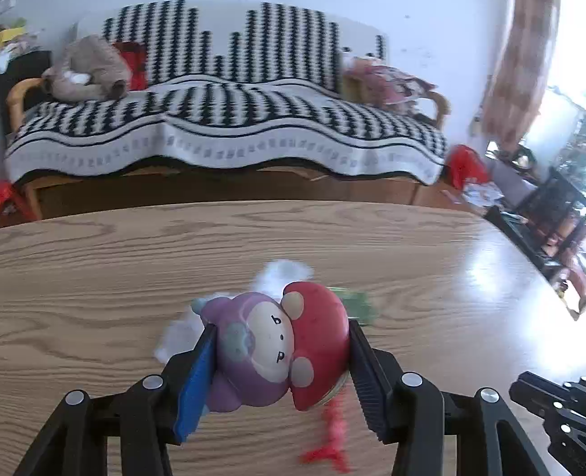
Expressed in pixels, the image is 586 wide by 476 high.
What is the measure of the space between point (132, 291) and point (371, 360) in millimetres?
237

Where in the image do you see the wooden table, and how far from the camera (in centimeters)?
(52,291), 20.6 centimeters

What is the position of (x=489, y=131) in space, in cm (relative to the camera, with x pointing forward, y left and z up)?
(182.7, -171.1, 95.5)

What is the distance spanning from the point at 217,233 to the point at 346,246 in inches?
6.38

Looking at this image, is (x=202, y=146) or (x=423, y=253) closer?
(x=423, y=253)

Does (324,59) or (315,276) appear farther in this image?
(324,59)

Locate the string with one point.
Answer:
(332, 435)

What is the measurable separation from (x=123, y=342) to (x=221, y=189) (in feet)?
2.51

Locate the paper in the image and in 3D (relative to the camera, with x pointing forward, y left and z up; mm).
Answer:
(285, 273), at (220, 6, -28)

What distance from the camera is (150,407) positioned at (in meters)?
0.06

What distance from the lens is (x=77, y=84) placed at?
65.7cm

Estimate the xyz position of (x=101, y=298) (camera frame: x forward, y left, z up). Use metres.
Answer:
(0.219, 0.188, -0.057)

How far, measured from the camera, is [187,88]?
89.2cm

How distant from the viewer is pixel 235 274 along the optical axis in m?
0.28

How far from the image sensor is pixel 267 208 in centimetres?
38.5

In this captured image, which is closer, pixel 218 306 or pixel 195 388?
pixel 195 388

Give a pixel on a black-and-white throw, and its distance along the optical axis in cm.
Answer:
(223, 115), 73.2 cm

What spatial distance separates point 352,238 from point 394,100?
3.019ft

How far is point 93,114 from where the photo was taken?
2.020 feet

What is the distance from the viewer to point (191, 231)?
1.046 ft

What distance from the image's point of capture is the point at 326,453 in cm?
15.4
